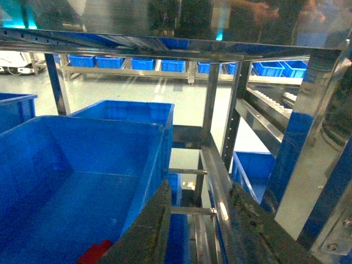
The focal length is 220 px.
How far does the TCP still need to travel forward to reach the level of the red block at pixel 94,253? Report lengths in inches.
5.5in

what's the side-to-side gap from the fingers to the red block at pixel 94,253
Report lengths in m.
0.151m to the left

